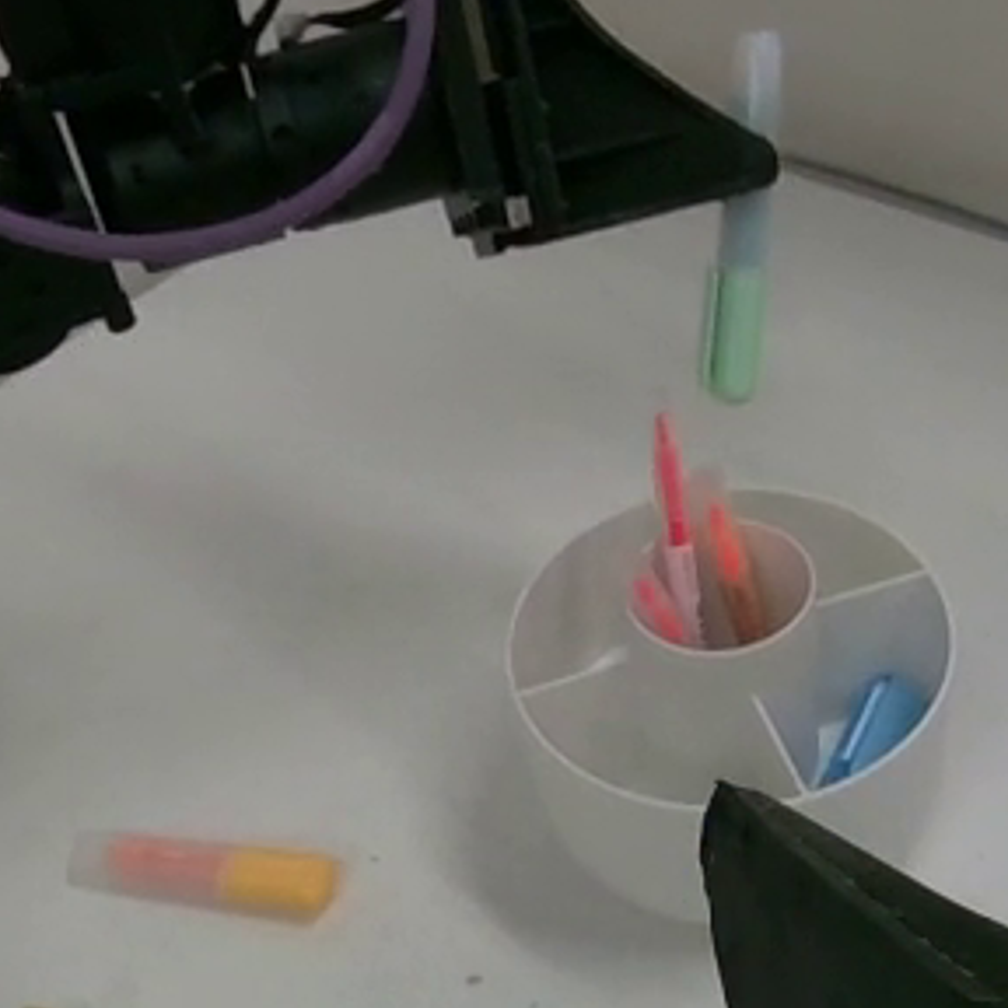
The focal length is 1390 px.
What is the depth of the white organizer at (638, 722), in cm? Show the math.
Real size ≈ 14.4 cm
Edge pixels: (530, 758), (950, 623)
Size in pixels = √((950 - 530)² + (758 - 623)²) = 441 px
Distance = focal length · real size / size in pixels = 1390 · 14.4 / 441 = 45.4 cm
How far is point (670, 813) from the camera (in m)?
0.431
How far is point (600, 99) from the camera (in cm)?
41.8
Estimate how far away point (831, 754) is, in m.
0.478
